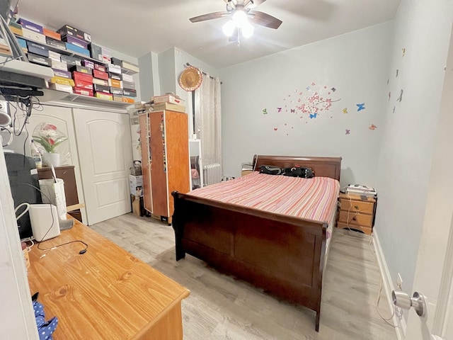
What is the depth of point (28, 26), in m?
2.09
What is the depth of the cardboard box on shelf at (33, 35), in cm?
209.8
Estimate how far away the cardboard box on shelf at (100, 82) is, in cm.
270.3
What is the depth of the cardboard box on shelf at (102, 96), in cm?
273.8
